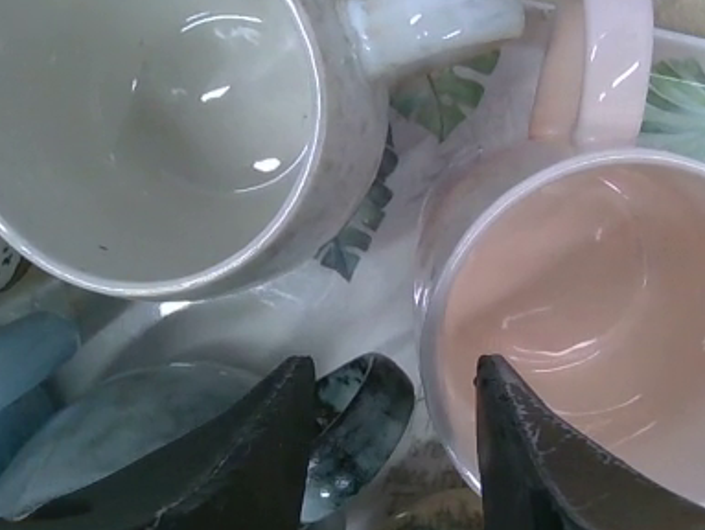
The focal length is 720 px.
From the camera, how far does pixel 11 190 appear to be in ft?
0.515

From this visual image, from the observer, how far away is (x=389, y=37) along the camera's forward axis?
14.8cm

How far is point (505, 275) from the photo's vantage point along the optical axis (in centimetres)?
22.8

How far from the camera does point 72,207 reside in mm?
172

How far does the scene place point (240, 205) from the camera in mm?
230

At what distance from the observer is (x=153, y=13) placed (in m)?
0.197

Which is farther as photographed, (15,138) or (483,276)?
(483,276)

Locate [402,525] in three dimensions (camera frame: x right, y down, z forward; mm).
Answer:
(15, 79, 217)

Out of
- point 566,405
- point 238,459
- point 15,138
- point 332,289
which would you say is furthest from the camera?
point 332,289

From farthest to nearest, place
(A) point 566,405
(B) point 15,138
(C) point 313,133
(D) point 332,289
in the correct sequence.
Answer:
(D) point 332,289 → (A) point 566,405 → (B) point 15,138 → (C) point 313,133

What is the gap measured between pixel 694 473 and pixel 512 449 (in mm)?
96

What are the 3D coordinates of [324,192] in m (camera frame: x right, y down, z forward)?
(-0.005, -0.015, 0.151)

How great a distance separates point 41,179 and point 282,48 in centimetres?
8.8

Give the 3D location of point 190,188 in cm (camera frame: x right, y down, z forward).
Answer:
(-4.9, -2.4, 22.7)

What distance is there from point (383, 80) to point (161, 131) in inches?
3.83

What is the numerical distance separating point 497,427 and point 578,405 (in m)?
0.118

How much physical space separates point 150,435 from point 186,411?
0.012 metres

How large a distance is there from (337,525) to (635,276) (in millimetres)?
118

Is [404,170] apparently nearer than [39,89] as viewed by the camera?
No

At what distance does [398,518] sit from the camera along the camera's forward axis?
0.739 ft

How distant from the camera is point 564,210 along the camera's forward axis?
0.719ft

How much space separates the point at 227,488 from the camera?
0.272ft

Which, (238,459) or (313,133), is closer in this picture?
(238,459)
